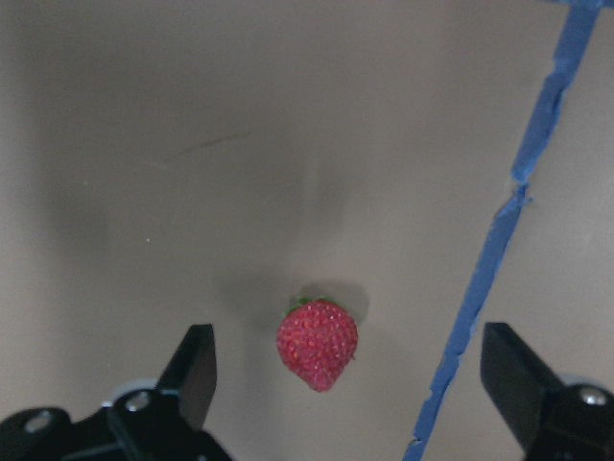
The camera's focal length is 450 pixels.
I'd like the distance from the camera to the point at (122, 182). ~6.1 in.
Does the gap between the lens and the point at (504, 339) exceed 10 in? Nope.
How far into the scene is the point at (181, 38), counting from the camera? ~5.3 in.
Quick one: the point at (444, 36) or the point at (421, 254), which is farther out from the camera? The point at (421, 254).
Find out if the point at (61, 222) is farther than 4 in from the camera Yep.
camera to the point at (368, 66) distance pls ~5.5 in.
